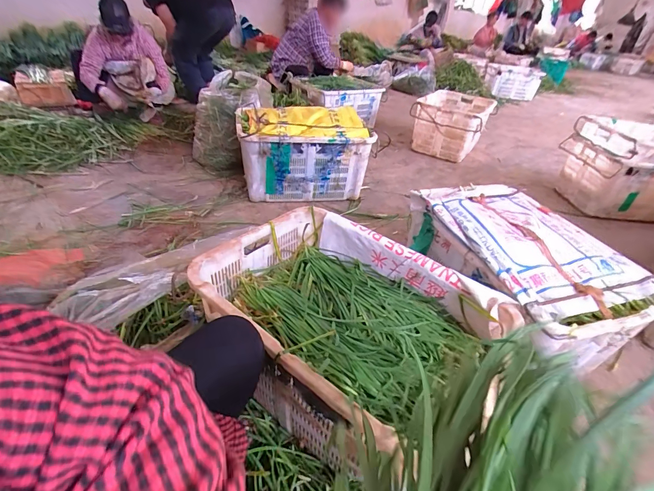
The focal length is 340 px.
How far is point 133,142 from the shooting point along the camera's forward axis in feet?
6.58

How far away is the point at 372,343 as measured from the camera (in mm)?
768

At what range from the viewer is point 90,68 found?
189.9cm

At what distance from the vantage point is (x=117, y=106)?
6.622 feet

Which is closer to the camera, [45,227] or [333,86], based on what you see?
[45,227]

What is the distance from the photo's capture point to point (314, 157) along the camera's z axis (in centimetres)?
160.0

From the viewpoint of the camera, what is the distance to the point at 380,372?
710mm

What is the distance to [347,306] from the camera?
2.880 ft

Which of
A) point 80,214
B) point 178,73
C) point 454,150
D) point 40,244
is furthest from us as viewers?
point 454,150

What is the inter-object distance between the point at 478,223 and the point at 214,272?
77.6 cm

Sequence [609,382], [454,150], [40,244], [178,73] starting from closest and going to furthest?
[609,382]
[40,244]
[178,73]
[454,150]

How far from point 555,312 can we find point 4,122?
7.814ft

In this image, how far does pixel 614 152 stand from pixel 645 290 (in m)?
1.52

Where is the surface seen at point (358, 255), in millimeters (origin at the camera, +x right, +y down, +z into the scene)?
(95, 31, 1016)

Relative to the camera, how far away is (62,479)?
0.20m

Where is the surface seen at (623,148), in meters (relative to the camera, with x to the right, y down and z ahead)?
(1.672, -0.544, 1.903)

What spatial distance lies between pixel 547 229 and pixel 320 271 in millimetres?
724

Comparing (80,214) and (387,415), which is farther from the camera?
(80,214)

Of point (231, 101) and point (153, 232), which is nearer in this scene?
point (153, 232)

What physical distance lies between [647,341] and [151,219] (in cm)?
196.2

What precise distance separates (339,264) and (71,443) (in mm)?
864

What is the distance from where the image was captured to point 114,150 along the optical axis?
1.85 meters

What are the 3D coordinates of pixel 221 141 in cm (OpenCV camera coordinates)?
(-55.8, -54.8, 178.7)
